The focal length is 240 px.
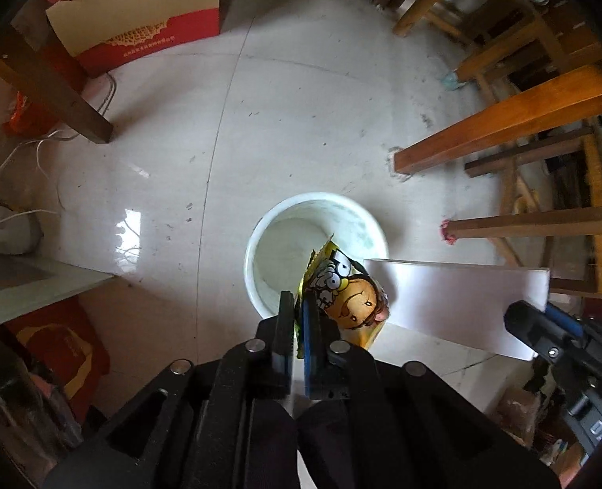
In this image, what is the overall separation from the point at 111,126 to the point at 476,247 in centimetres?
97.6

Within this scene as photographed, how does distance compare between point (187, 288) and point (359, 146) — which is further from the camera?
point (359, 146)

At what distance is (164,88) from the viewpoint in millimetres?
387

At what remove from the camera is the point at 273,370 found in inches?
2.77

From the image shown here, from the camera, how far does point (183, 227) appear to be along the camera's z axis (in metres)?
0.41

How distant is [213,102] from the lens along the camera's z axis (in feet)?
1.36

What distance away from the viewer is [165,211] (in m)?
0.40

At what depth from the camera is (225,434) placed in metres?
0.04

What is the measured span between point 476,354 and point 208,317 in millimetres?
830

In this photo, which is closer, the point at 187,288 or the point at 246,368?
the point at 246,368

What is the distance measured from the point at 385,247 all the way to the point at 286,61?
1.545 ft

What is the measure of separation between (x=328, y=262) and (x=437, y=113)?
2.191ft

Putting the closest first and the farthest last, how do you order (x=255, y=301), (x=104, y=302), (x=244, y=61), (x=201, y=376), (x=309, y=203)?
(x=201, y=376) → (x=255, y=301) → (x=309, y=203) → (x=104, y=302) → (x=244, y=61)

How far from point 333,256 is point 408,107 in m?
0.58

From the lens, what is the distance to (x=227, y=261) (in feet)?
1.41

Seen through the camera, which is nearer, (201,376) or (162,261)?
(201,376)

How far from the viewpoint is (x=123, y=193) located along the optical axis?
0.38 metres

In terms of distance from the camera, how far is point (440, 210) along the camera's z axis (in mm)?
532

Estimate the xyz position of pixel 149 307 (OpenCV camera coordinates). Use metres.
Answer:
(-0.297, 0.125, 0.397)

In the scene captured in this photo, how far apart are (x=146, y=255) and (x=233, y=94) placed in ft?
1.21

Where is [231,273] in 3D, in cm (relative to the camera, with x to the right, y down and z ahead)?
(-12.7, 5.4, 43.2)

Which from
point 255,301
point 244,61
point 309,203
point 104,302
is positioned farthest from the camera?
point 244,61

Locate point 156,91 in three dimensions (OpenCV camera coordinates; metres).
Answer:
(-0.318, -0.333, 0.384)
